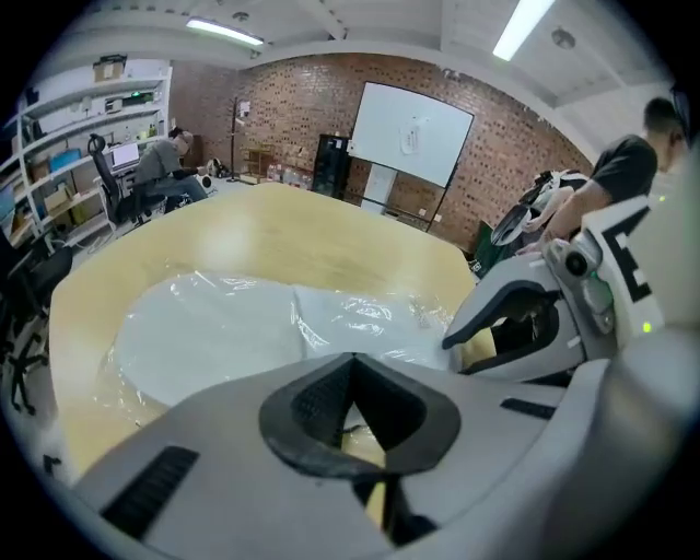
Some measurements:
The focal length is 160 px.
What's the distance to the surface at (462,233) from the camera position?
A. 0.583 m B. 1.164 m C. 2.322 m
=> C
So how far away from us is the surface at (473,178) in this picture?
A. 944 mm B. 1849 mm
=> B
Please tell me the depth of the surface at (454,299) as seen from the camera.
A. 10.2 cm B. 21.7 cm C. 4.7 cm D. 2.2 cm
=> B
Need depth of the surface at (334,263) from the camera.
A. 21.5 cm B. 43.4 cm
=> A
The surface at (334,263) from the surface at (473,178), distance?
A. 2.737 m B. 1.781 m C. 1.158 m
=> A
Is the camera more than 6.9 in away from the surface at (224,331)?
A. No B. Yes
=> A
